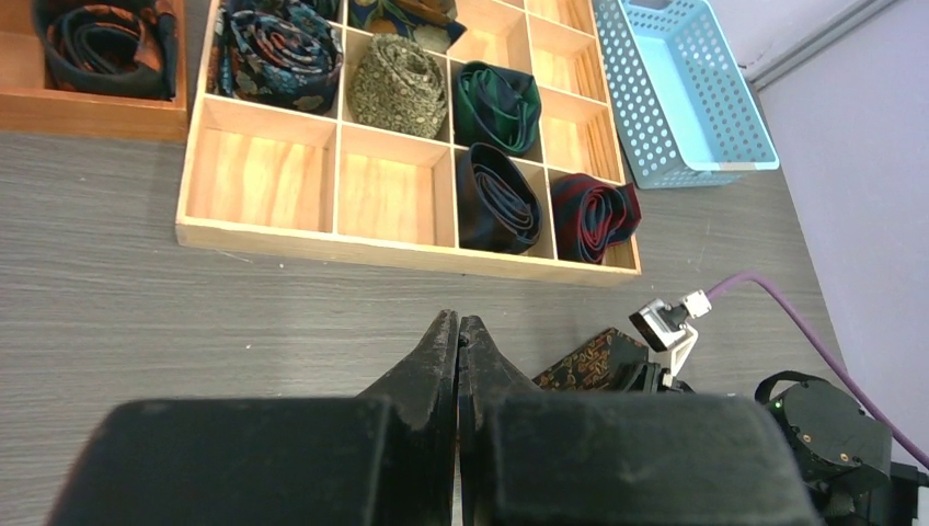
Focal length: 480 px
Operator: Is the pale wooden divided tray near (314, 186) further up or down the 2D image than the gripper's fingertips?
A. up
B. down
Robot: A. up
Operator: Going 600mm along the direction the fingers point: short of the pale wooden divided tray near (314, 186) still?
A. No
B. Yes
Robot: A. No
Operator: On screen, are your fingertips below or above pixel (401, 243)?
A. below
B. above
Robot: A. below
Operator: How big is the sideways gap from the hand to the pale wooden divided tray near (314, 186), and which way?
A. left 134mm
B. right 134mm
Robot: A. left 134mm
